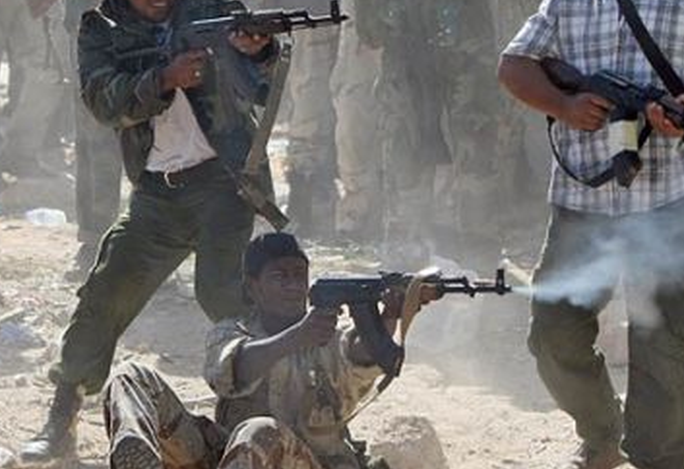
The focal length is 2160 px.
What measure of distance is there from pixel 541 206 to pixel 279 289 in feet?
17.3

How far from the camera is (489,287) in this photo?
21.0 ft

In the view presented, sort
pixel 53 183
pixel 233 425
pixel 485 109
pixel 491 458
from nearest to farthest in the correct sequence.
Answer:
pixel 233 425 < pixel 491 458 < pixel 485 109 < pixel 53 183

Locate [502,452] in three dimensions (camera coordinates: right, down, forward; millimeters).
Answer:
(599, 813, 8128)

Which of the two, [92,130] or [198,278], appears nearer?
[198,278]

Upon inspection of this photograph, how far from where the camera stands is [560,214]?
690 centimetres

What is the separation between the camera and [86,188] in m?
10.9

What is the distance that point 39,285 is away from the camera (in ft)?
34.9

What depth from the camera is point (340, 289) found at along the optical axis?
637cm

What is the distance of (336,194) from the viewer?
11807 millimetres

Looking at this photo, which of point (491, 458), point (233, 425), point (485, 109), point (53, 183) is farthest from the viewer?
point (53, 183)

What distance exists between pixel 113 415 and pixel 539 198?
5.58m

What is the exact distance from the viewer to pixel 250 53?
7.24m

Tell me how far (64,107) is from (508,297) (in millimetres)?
5233

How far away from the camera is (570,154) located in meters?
6.78

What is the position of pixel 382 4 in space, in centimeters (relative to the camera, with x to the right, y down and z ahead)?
(20, -112, 1054)

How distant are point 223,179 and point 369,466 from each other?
1.26m

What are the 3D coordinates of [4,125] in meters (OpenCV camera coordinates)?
(-2.15, -0.70, 13.70)

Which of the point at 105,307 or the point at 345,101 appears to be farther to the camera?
the point at 345,101

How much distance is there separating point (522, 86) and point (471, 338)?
3045 mm

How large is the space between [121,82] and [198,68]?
300 millimetres

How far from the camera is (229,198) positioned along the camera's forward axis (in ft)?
24.5
